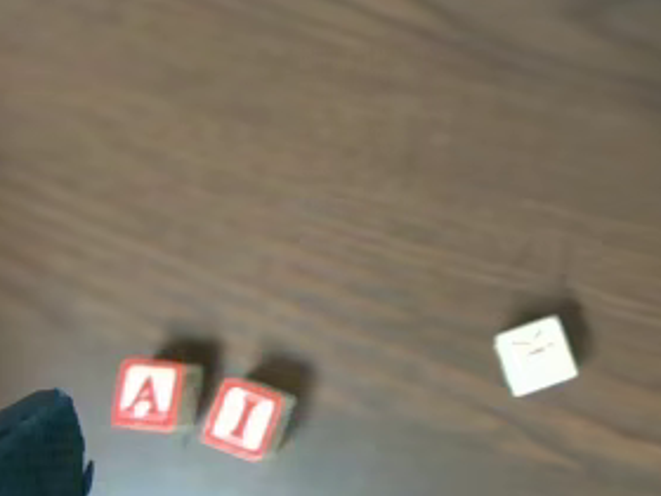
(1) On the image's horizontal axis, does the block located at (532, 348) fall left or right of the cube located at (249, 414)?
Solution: Right.
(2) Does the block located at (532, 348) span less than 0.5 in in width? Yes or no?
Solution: No.
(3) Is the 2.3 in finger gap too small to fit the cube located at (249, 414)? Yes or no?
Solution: No.
